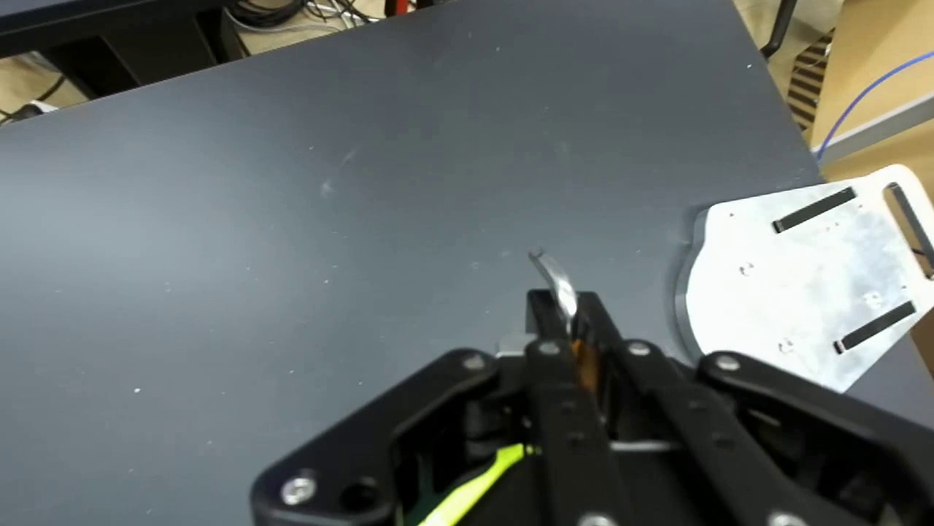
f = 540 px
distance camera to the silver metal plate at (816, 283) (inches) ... 18
